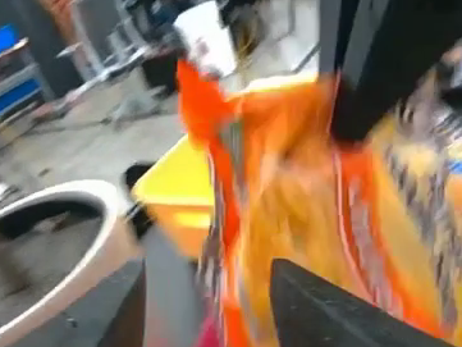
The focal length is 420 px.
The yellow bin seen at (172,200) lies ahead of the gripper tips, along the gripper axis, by 205 millimeters.
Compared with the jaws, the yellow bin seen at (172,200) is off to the left.
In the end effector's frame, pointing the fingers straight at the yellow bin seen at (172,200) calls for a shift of 10 millimeters left and 52 millimeters down.
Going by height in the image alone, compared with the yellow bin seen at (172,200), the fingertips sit lower.
